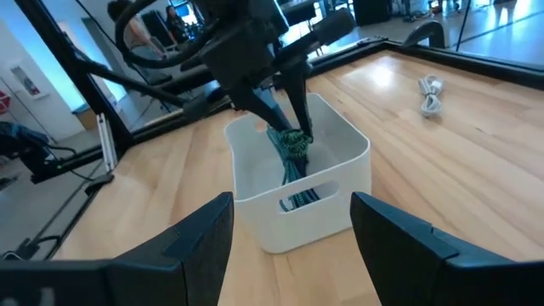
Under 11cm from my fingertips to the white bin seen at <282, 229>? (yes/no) No.
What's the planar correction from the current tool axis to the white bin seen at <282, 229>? Right 0.1cm, down 10.2cm.
